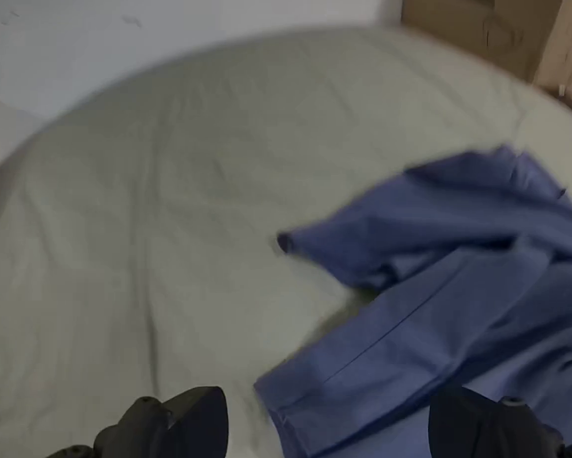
1. camera to the point at (403, 58) distance pls
Roughly is fine.
approximately 0.54m
2. Which lies at a shorter distance from the camera: the point at (439, 163) or the point at (287, 290)?
the point at (287, 290)
3. I'm trying to figure out if the point at (331, 199) or the point at (292, 35) is closer to the camera. Which?
the point at (331, 199)
4. which of the point at (240, 37) and the point at (363, 344) does the camera see from farther away
the point at (240, 37)
5. dist the point at (292, 35) to the point at (403, 58)? Roughly is fine.
approximately 0.34m
6. distance from the point at (287, 290) to the point at (331, 199)? Roughly is fine.
approximately 0.10m
